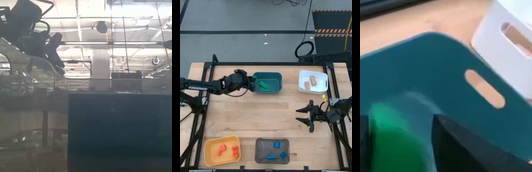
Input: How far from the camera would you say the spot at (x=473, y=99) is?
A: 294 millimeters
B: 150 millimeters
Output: A
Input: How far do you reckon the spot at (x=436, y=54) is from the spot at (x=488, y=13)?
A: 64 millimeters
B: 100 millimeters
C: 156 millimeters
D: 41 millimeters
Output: C
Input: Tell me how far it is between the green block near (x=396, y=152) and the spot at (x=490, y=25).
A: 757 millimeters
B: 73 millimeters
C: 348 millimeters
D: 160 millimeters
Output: C
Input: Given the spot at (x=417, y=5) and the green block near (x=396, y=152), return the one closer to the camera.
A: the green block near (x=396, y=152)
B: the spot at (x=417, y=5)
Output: A
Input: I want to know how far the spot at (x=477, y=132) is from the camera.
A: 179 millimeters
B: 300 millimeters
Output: B
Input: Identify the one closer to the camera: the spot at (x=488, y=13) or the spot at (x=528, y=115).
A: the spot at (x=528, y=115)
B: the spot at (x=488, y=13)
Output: A
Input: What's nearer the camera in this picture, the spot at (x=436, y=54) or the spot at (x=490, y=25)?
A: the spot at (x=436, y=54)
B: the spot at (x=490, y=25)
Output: A
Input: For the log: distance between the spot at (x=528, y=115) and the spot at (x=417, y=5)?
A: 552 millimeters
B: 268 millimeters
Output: B
